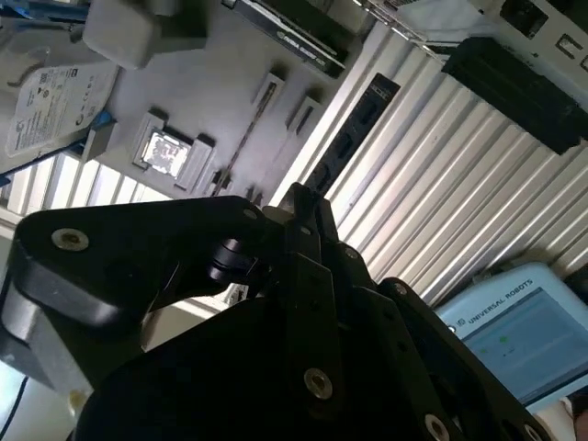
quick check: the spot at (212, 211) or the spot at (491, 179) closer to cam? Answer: the spot at (212, 211)
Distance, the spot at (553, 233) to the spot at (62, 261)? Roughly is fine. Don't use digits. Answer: forty-six centimetres
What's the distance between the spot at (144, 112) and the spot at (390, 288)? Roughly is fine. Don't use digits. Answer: twenty-nine centimetres
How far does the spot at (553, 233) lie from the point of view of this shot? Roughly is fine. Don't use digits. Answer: thirty-nine centimetres
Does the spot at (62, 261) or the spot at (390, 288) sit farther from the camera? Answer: the spot at (390, 288)
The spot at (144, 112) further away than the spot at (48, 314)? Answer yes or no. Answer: yes
